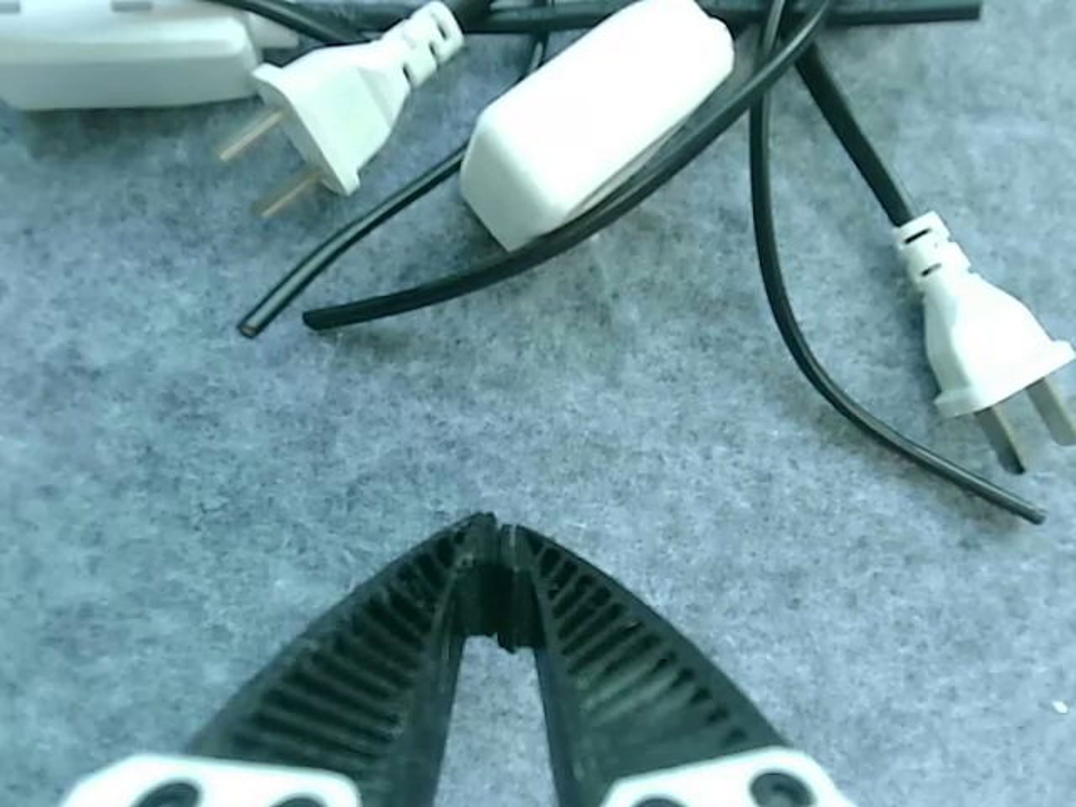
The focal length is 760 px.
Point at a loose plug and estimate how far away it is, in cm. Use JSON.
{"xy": [345, 101], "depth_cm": 14.2}
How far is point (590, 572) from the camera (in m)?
0.11
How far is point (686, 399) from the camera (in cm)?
15.3
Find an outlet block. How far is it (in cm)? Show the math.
Location: (597, 110)
Edges: (554, 58), (637, 170)
Apparent size = sqrt((637 - 554)**2 + (170 - 58)**2) = 139 px
Real size ~ 2.3 cm
Depth = focal length * real size / apparent size = 760 * 2.3 / 139 = 12.6 cm
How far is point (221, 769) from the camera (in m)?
0.07
